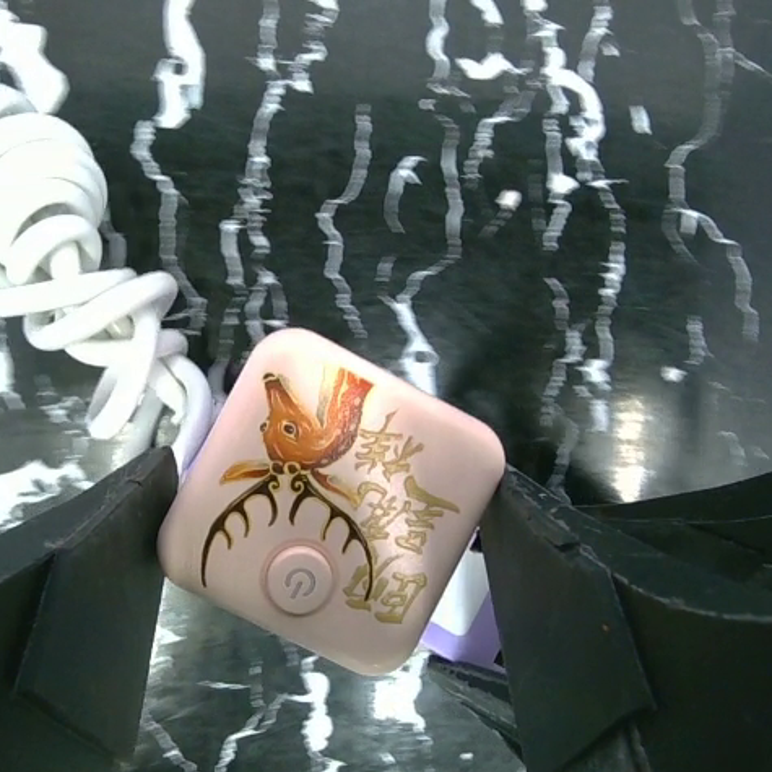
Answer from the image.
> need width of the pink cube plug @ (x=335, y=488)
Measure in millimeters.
Close to 54 mm.
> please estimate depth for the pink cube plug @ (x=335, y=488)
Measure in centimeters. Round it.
It's 12 cm away.
